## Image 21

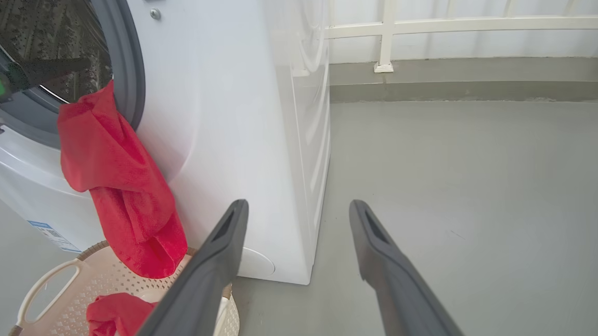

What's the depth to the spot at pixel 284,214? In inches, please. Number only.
13.3

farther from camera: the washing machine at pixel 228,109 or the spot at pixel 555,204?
spot at pixel 555,204

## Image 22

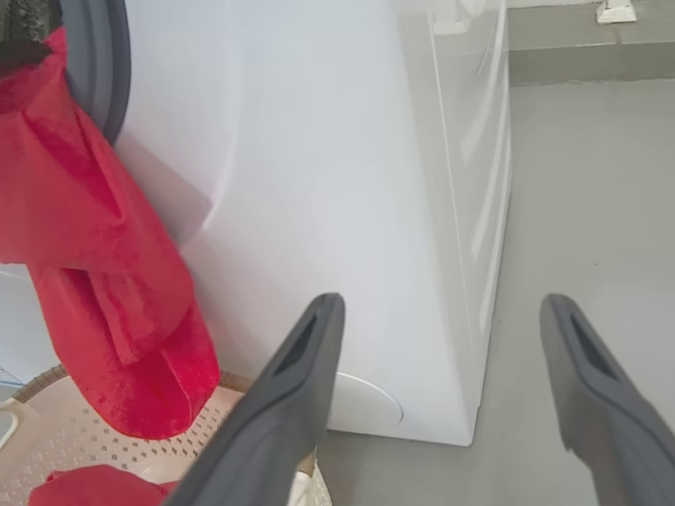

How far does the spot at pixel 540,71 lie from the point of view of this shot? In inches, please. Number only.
38.7

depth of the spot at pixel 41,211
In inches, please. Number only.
12.0

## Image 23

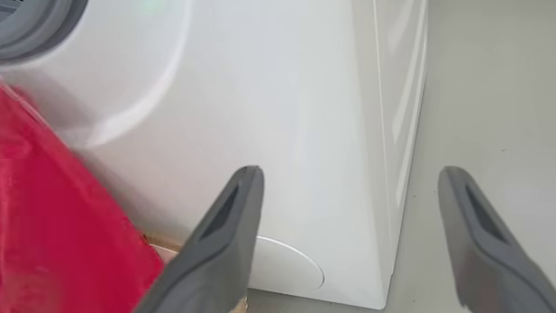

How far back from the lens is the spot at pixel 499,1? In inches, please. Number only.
35.5

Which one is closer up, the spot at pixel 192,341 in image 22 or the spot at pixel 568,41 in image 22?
spot at pixel 192,341 in image 22

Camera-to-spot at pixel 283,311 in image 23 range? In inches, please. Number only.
20.0

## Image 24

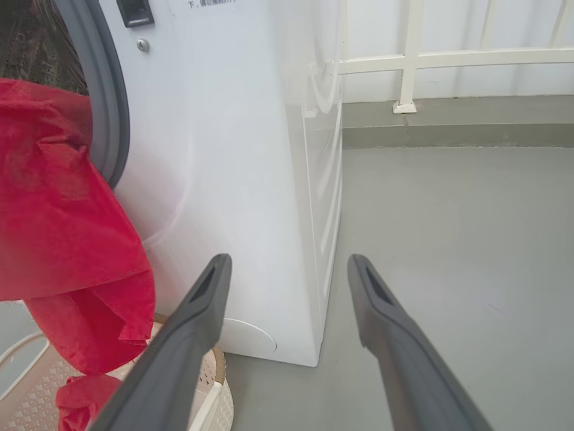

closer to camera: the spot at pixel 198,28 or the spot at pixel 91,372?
spot at pixel 198,28

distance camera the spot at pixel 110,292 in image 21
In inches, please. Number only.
17.5

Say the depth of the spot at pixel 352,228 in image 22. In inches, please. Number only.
11.5

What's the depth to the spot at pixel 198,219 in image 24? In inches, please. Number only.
11.4

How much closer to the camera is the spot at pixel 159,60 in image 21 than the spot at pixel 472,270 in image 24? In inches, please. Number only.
13.3

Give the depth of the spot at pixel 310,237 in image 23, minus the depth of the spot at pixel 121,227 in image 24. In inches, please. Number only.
3.7

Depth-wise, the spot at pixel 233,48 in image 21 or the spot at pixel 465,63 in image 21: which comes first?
spot at pixel 233,48 in image 21

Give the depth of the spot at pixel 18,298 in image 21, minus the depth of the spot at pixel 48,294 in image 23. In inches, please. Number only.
6.4

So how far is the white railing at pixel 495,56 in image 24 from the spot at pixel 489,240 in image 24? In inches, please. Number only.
27.0

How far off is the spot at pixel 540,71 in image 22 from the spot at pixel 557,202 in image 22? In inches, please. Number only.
16.3

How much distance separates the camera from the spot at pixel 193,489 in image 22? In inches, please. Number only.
2.7

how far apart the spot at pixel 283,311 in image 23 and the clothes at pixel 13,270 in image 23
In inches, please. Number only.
10.8

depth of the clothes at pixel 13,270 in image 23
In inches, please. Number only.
13.3

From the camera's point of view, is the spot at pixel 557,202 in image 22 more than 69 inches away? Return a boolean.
False

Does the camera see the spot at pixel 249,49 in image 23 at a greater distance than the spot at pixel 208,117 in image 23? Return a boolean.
False

